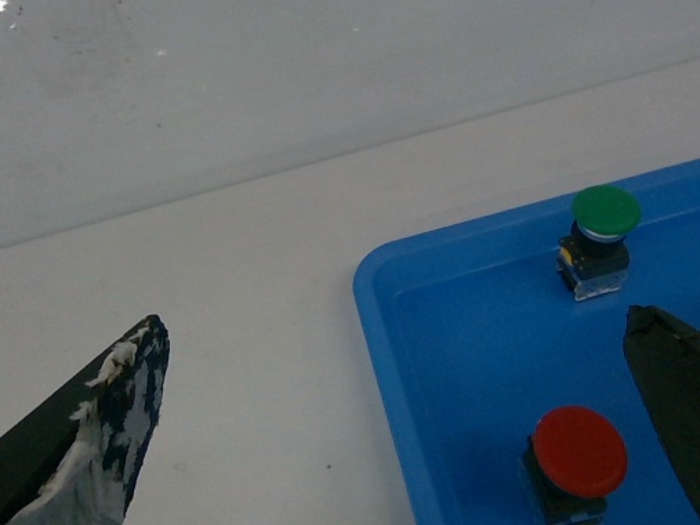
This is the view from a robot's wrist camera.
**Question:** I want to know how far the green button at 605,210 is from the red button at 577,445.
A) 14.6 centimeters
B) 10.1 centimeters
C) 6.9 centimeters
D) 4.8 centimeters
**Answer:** A)

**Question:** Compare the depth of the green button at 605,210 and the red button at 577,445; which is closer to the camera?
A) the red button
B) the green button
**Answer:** A)

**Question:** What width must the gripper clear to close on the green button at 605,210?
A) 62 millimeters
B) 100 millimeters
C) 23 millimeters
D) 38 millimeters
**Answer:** D)

